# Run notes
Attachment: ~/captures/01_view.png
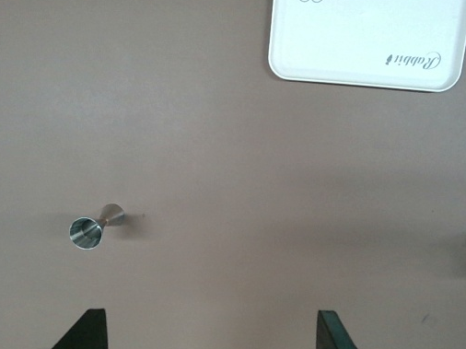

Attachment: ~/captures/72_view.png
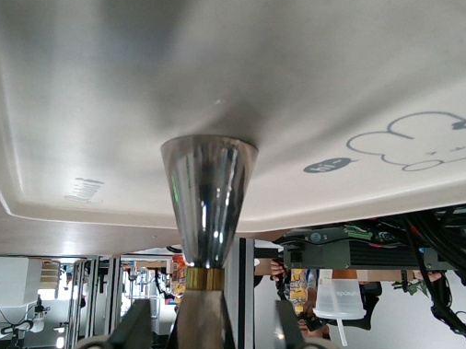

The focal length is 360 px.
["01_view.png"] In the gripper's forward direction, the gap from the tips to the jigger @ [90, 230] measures 14.1 inches.
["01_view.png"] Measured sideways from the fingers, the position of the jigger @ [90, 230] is 7.9 inches left.
